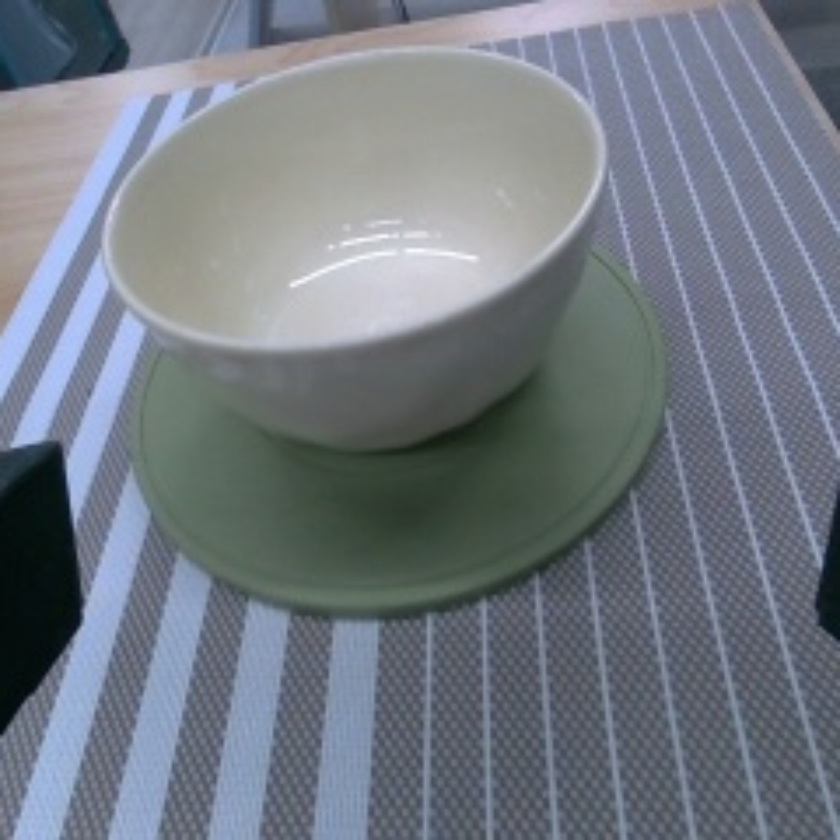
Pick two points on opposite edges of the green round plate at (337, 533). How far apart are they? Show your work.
Real size ≈ 14.1 cm
Opposite edges: (155, 513), (664, 396)
Size in pixels = √((664 − 155)² + (513 − 396)²) = 522 px
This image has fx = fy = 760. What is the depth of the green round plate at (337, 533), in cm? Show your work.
Depth = focal length × real size / size in pixels = 760 × 14.1 / 522 = 20.5 cm
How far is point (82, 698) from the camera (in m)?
0.18
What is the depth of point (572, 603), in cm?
17.6
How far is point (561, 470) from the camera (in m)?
0.20
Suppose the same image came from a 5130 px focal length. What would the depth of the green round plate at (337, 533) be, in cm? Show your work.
Depth = focal length × real size / size in pixels = 5130 × 14.1 / 522 = 138.6 cm
